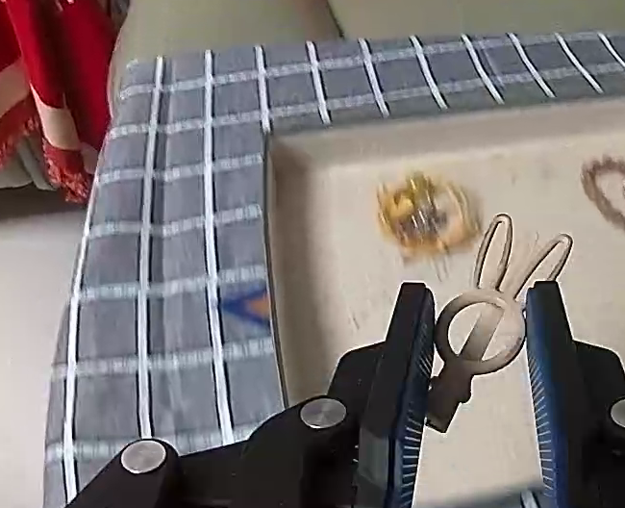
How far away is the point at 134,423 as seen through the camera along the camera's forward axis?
264mm

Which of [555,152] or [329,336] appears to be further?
[555,152]

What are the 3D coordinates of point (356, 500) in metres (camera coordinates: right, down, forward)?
(0.004, 0.032, 0.073)

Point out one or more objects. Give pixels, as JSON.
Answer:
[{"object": "beige rabbit-ear hair clip", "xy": [489, 313]}]

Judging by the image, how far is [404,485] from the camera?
7.8 cm

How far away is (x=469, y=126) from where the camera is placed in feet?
1.080

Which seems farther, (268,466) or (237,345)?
(237,345)

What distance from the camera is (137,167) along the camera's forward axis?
0.361 metres

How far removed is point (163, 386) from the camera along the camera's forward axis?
0.276 meters

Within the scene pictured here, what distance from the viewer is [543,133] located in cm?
33.6

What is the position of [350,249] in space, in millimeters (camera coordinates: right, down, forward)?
(20, -2, 307)

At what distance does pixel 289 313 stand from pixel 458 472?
0.105 m

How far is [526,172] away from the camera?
32.6 cm

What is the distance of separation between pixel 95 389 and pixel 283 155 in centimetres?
16.3

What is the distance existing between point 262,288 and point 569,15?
51.5 cm

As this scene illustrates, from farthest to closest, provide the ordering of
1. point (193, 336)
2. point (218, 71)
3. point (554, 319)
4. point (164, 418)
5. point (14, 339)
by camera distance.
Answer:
point (14, 339) > point (218, 71) > point (193, 336) > point (164, 418) > point (554, 319)

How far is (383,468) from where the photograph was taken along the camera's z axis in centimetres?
7.6

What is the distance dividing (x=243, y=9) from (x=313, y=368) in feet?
1.401
